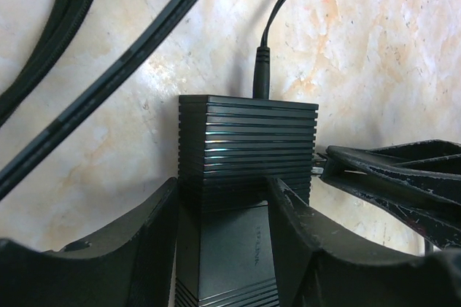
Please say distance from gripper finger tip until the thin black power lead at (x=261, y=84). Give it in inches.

around 2.1 inches

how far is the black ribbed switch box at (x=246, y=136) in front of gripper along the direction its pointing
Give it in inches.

around 0.5 inches

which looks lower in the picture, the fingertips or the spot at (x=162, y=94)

the fingertips

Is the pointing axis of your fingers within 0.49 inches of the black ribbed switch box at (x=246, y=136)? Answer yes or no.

no

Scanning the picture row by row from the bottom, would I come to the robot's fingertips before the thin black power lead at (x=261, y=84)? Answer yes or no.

yes

